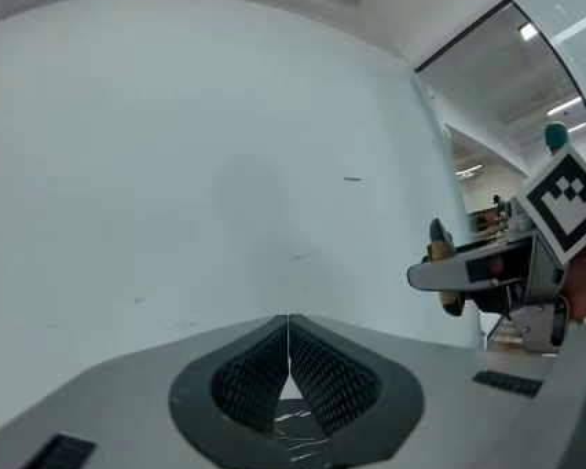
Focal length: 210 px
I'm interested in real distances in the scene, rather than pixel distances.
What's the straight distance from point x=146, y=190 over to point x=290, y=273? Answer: The straight-line distance between point x=146, y=190 and point x=290, y=273 is 0.491 metres.
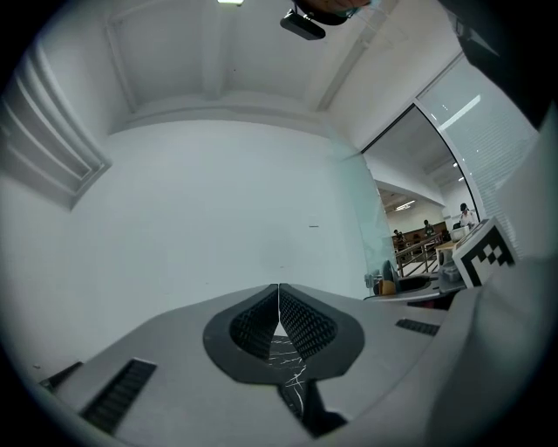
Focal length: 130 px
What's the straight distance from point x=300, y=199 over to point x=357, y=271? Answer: The straight-line distance between point x=300, y=199 and point x=357, y=271 is 0.799 metres.
